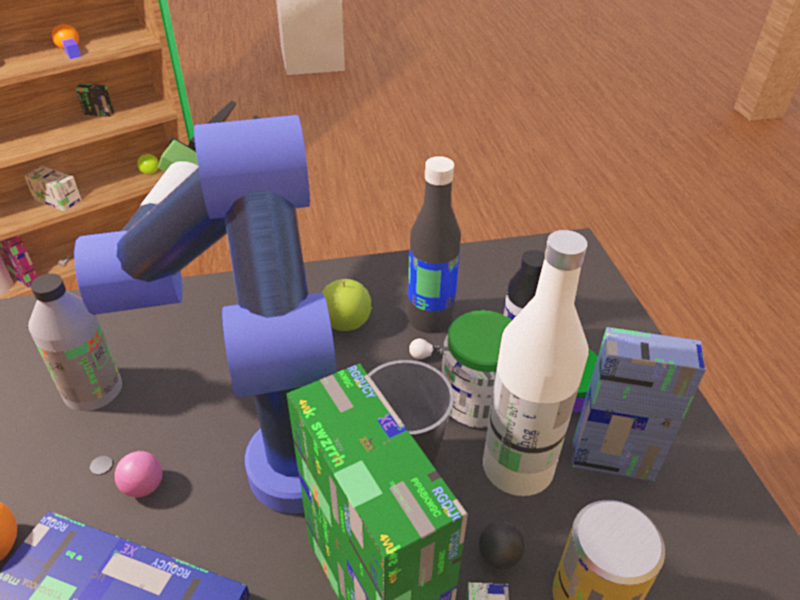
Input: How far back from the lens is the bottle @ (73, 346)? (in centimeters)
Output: 72.9
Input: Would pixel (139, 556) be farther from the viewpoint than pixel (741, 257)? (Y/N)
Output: N.
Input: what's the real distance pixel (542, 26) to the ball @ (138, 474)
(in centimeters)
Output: 339.4
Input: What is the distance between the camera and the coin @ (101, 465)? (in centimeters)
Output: 73.8
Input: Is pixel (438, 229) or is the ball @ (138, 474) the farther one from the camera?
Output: pixel (438, 229)
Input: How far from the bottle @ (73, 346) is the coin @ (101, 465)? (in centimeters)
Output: 12.9
